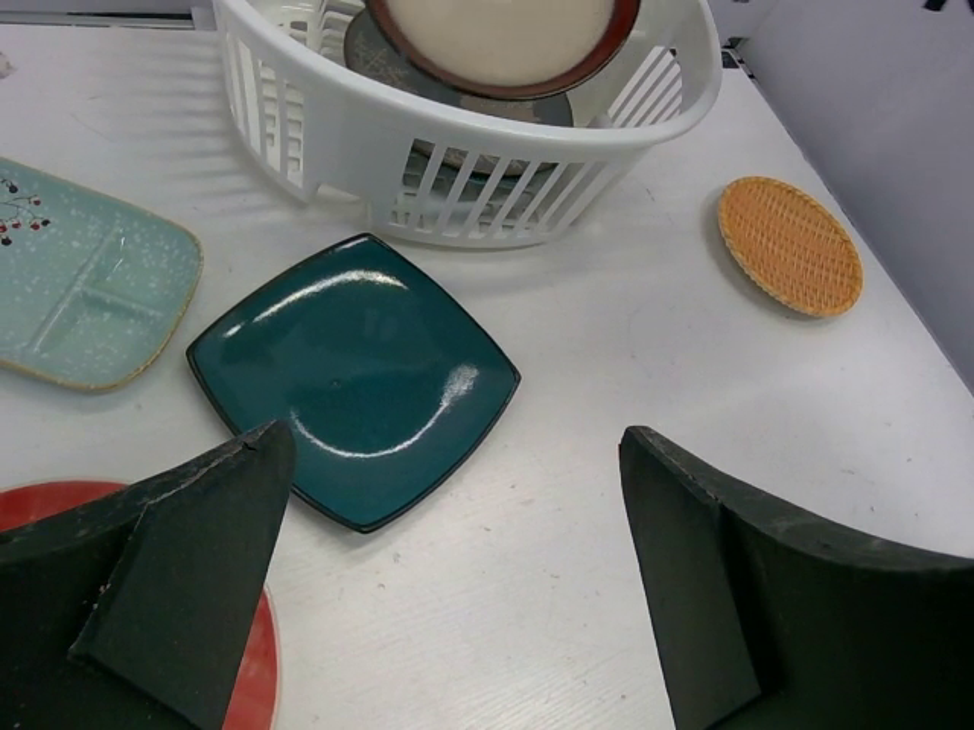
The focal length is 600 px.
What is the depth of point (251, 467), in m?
0.125
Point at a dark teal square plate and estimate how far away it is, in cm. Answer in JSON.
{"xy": [350, 349], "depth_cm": 42.1}
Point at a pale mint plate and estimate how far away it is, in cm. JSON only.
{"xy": [99, 274], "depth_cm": 39.6}
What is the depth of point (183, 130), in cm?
48.1
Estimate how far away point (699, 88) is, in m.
0.454
